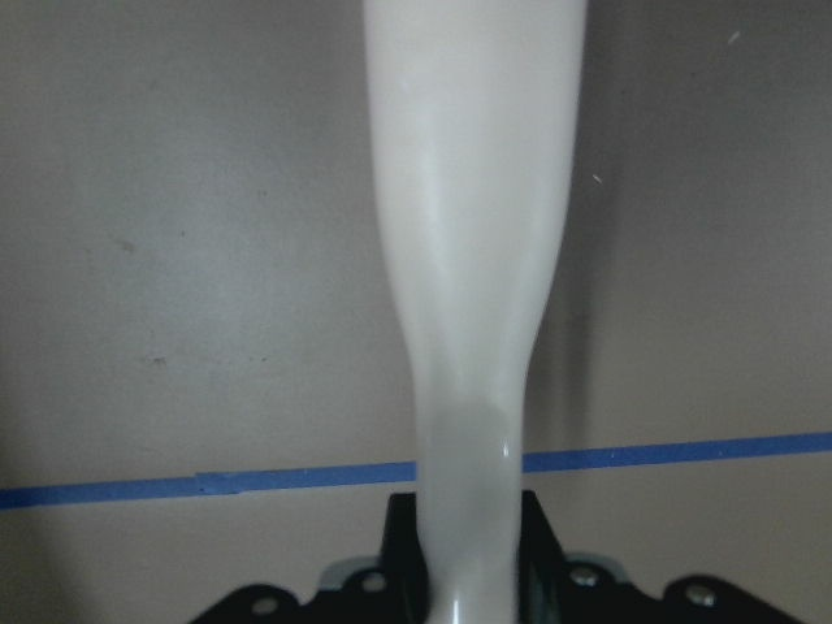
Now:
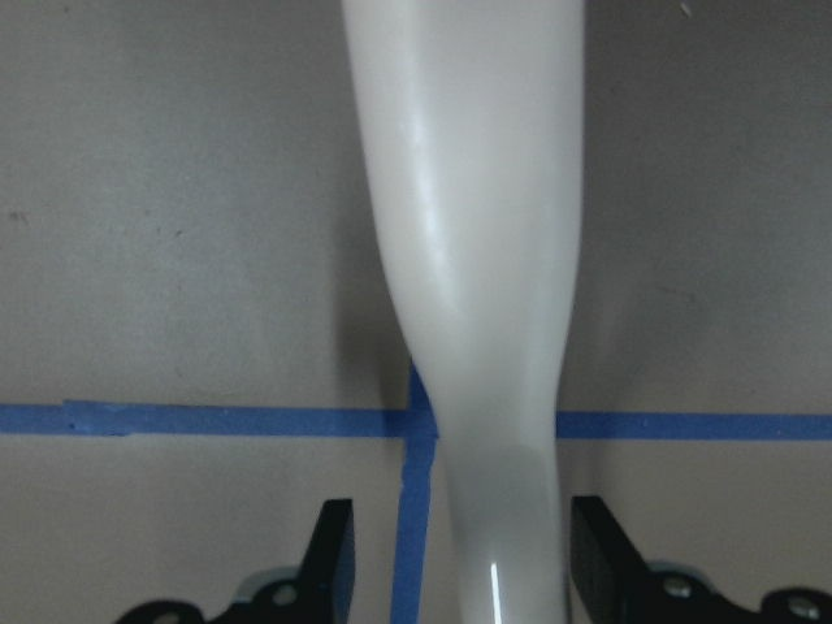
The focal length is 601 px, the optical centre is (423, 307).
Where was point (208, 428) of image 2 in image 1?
[294, 484]
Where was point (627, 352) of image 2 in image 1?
[591, 407]
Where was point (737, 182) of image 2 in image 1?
[656, 282]
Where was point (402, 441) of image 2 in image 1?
hidden
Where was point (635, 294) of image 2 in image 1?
[591, 366]
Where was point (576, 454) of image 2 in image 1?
[563, 481]
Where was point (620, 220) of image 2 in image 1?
[572, 317]
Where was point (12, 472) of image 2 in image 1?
[164, 524]
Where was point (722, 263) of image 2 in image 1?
[654, 338]
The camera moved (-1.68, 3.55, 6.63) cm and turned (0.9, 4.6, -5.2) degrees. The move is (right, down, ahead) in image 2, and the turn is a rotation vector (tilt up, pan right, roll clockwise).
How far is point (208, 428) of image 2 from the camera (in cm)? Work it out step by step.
In image 1: (294, 484)
Lens distortion: small
Without the rotation = (294, 484) rotated by (-0.9, -4.6, 5.2) degrees = (225, 483)
Parallax in y = 483 − 428 = 55 px
Pixels from centre = 483 − 307 = 176 px
Depth = (focal length × move down − pixels from centre × move ahead) ÷ parallax = (601 × 3.55 − 176 × 6.63) ÷ 55 = (2133.55 − 1166.88) ÷ 55 = 966.67 ÷ 55 = 17.6 cm
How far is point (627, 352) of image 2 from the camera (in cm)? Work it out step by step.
In image 1: (591, 407)
Lens distortion: small
Without the rotation = (591, 407) rotated by (-0.9, -4.6, 5.2) degrees = (531, 427)
Parallax in x = 531 − 627 = -96 px
Pixels from centre = 531 − 423 = 108 px
Depth = (focal length × move right − pixels from centre × move ahead) ÷ parallax = (601 × (-1.68) − 108 × 6.63) ÷ (-96) = (-1009.68 − 716.04) ÷ (-96) = -1725.72 ÷ (-96) = 18.0 cm
